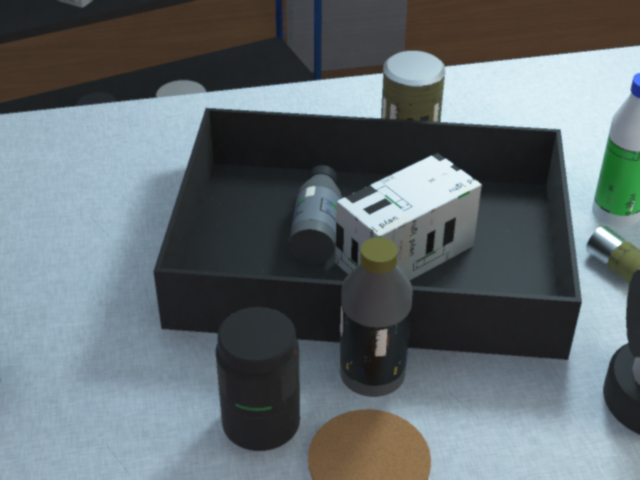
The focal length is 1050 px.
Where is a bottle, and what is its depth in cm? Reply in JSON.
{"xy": [315, 217], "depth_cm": 104.3}
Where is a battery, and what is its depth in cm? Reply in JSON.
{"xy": [614, 252], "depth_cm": 103.7}
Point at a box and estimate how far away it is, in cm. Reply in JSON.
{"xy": [411, 216], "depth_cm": 99.0}
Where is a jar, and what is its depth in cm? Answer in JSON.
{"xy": [258, 378], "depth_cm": 82.4}
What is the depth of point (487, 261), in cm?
106.3
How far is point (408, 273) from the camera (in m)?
1.033
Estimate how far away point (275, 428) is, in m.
0.867
